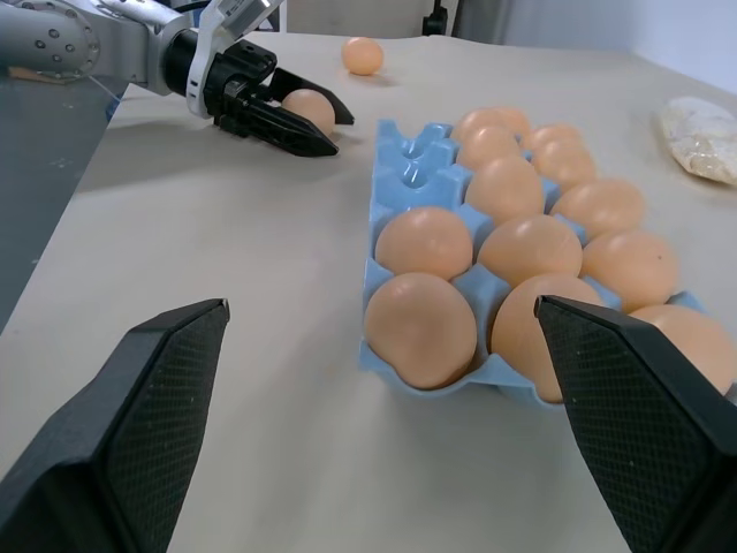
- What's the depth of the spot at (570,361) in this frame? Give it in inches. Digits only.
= 3.5
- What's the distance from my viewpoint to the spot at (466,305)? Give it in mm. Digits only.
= 167
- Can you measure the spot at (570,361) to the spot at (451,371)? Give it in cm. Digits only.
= 7.2
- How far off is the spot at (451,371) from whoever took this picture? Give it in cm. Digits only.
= 15.9
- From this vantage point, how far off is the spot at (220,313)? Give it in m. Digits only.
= 0.095
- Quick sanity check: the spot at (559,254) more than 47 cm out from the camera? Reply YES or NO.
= NO
